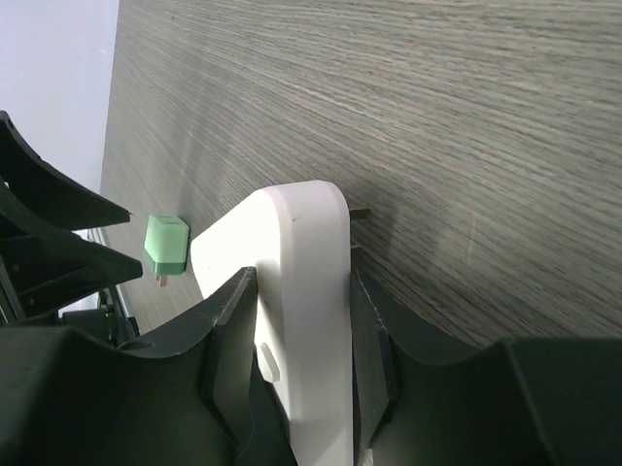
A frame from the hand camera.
Prompt: Give a pixel on the white socket, and its distance along the optical axis in cm.
Response: 302,292, 13 cm

Prompt: Which is nearer to us in this shot, the point at 402,143 or the point at 572,152?
Response: Checking the point at 402,143 against the point at 572,152, the one with less depth is the point at 572,152.

Prompt: Does the point at 293,122 appear deeper in the image than the point at 337,254? Return a boolean.
Response: True

